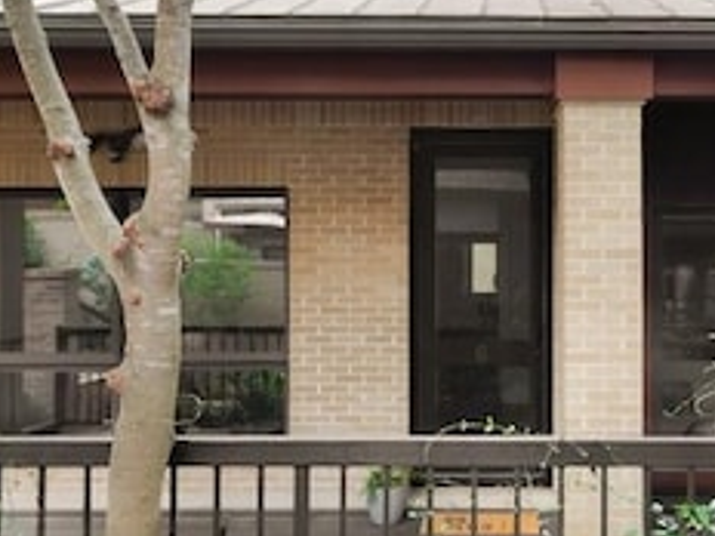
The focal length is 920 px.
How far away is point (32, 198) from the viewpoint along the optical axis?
7.51m

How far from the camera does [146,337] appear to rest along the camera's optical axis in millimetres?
2984

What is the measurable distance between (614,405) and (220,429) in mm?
3439

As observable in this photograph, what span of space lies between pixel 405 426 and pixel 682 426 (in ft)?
7.77

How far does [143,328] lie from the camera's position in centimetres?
298

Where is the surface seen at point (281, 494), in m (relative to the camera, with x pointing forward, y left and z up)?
(6.76, 0.50, -1.62)

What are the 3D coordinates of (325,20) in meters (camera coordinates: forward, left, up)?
(4.97, 0.14, 1.32)

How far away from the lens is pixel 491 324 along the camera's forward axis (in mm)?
7019

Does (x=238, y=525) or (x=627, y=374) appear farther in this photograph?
(x=238, y=525)

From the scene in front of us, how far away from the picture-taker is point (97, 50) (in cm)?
517

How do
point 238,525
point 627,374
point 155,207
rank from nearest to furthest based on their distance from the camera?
point 155,207, point 627,374, point 238,525

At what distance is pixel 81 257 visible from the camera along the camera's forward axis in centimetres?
756

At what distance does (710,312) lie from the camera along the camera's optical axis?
7197mm

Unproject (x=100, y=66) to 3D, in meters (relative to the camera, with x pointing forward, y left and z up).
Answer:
(5.22, 1.35, 1.09)

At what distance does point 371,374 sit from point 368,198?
131 centimetres

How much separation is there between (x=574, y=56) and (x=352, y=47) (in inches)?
47.7

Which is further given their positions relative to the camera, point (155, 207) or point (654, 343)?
point (654, 343)

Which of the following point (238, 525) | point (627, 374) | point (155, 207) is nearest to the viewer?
point (155, 207)

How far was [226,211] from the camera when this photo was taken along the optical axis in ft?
23.9

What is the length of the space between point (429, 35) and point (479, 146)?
2191mm

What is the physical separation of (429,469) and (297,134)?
403 centimetres

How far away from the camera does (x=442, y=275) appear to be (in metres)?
7.05

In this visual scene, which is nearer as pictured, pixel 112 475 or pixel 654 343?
pixel 112 475
